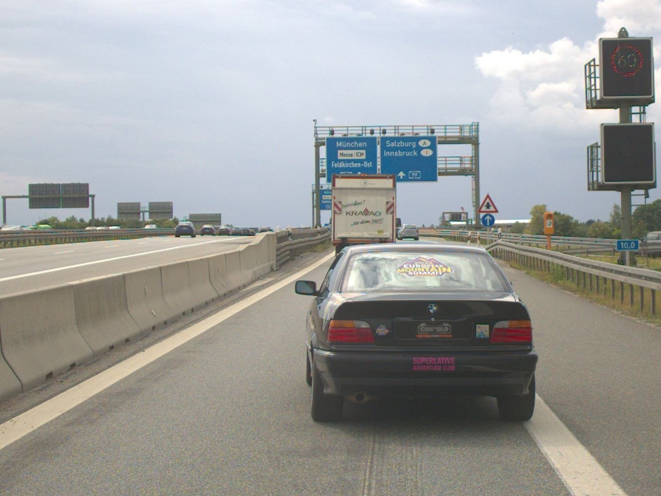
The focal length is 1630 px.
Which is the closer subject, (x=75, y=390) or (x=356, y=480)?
(x=356, y=480)

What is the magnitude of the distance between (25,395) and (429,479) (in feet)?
16.9

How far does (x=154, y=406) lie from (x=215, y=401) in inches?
26.6

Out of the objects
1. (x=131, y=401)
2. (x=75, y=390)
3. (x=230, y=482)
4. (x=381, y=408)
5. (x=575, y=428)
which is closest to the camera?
(x=230, y=482)

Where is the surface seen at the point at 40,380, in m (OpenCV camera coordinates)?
(-2.55, 1.15, 14.34)

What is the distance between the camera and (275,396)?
14.2 metres

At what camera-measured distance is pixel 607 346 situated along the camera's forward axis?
20.3 meters

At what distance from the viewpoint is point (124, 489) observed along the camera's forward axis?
934cm

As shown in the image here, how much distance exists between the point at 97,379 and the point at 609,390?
4839 mm

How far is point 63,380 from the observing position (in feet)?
50.2

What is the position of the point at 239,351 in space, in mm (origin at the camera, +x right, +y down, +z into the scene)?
(-1073, 1204, 19189)

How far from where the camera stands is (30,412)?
12970mm

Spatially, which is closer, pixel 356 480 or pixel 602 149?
pixel 356 480

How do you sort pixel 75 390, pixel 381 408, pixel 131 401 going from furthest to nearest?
pixel 75 390, pixel 131 401, pixel 381 408

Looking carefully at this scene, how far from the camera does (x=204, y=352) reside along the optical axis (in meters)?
19.0

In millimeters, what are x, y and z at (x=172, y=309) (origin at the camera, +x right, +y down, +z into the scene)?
(-2271, 871, 23418)

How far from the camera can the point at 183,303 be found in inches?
977

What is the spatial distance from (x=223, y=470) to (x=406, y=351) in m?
1.64

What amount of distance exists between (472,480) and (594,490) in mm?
799

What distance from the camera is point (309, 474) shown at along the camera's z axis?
9759 mm

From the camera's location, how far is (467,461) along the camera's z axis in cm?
1053

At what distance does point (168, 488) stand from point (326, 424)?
242 cm

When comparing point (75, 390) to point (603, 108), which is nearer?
point (75, 390)
